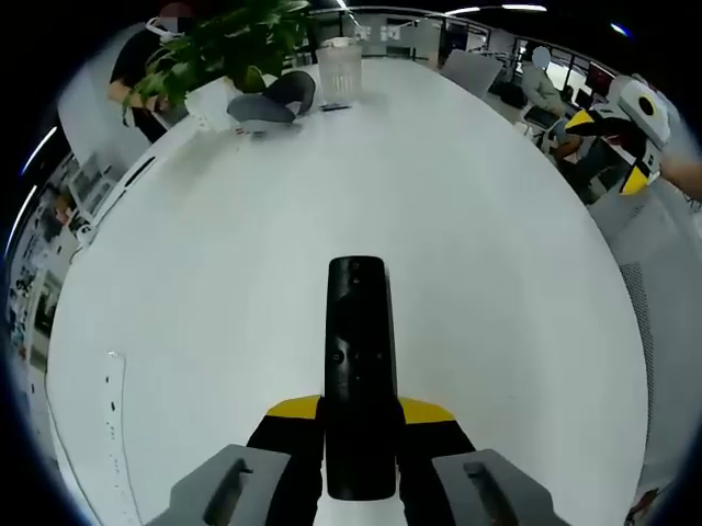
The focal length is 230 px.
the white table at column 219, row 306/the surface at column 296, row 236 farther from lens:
surface at column 296, row 236
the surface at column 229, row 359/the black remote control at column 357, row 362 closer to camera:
black remote control at column 357, row 362
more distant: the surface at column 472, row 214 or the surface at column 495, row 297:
surface at column 472, row 214
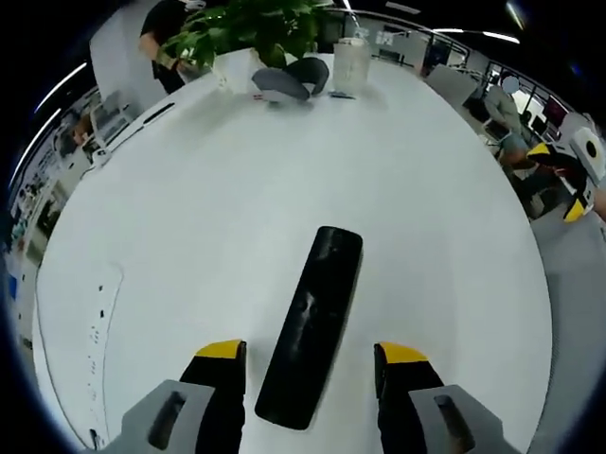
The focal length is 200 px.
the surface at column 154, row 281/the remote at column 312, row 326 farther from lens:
surface at column 154, row 281
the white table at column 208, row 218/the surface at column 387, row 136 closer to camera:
white table at column 208, row 218
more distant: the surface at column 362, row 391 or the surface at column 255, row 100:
surface at column 255, row 100
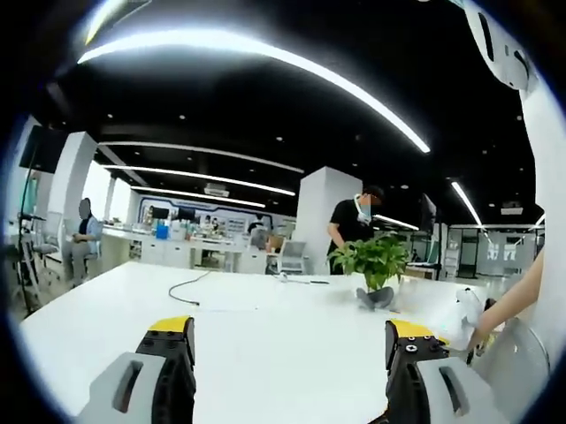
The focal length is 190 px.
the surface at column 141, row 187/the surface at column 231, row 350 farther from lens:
surface at column 141, row 187
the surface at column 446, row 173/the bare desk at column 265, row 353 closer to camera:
bare desk at column 265, row 353
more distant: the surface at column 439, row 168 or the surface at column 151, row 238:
surface at column 439, row 168
